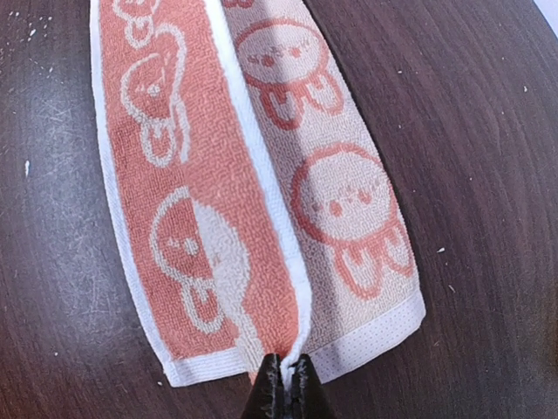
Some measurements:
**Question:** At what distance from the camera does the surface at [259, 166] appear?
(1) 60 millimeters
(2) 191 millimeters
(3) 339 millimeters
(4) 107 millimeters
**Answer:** 4

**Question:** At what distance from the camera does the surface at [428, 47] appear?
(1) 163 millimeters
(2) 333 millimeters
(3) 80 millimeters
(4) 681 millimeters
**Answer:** 1

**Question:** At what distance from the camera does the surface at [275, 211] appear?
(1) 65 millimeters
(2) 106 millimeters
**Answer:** 2

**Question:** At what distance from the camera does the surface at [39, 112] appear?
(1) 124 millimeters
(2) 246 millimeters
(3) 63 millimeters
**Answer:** 1

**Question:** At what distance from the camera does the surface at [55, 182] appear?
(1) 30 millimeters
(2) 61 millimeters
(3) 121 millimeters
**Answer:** 3

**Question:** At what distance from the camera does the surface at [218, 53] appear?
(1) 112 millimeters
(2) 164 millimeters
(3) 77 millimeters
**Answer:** 1

